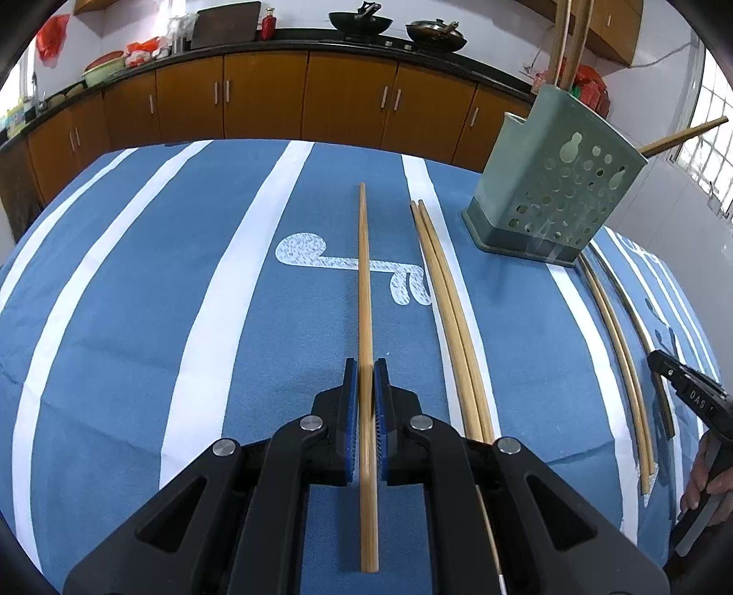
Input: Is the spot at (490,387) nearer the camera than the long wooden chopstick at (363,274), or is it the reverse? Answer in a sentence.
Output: The spot at (490,387) is closer.
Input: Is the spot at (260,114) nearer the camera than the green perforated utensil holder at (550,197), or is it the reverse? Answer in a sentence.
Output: The green perforated utensil holder at (550,197) is closer.
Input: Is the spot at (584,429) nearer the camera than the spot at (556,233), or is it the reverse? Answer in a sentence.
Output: The spot at (584,429) is closer.
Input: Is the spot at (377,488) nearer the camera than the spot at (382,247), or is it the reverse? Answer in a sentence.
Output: The spot at (377,488) is closer.
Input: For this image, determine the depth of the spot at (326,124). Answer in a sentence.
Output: Its depth is about 1113 mm.
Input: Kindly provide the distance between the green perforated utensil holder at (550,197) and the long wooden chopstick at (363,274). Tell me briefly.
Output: Estimated: 156 mm.
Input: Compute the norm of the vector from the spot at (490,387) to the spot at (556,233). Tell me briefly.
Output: About 162 mm apart.
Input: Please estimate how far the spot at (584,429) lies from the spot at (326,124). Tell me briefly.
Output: Close to 1356 mm.
